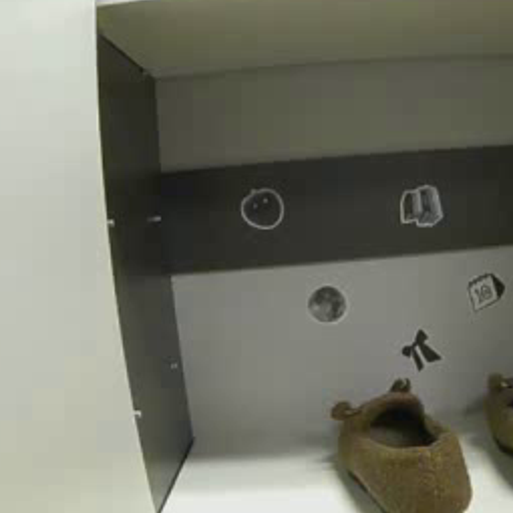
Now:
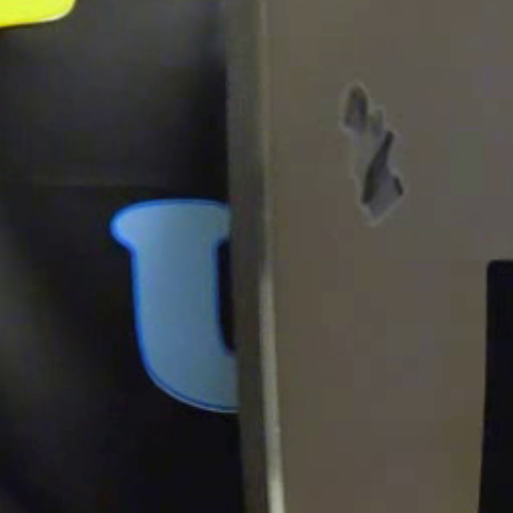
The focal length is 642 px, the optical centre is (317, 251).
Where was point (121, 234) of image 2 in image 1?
hidden
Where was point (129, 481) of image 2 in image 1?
hidden
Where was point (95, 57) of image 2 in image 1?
out of view
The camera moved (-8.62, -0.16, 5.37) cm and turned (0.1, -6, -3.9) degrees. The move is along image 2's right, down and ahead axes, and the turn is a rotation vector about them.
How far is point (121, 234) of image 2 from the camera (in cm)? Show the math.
In image 1: hidden, so can't triangulate
Depth ~ 85.4 cm
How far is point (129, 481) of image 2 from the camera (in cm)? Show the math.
In image 1: hidden, so can't triangulate
Depth ~ 85.9 cm
